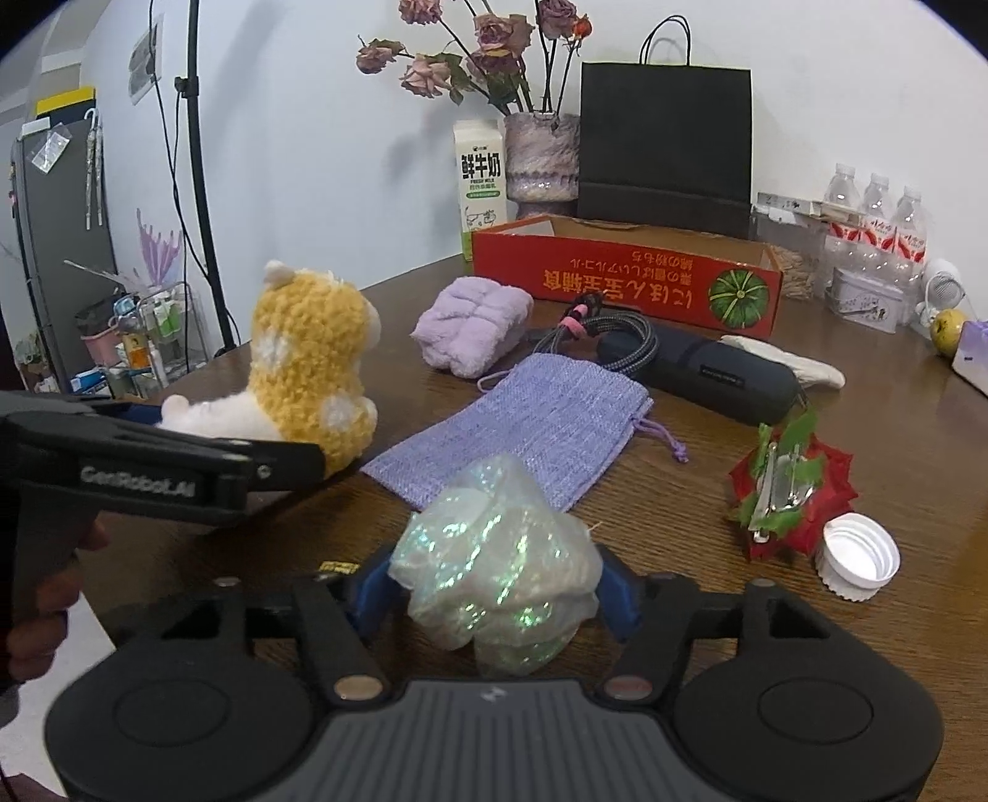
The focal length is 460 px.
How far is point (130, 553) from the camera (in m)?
0.178
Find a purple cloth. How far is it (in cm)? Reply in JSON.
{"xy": [475, 321], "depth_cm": 30.3}
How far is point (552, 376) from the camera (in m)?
0.275
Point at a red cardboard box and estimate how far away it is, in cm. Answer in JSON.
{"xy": [670, 274], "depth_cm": 38.9}
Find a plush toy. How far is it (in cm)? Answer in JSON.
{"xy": [313, 321], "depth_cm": 18.0}
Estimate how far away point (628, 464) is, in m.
0.225
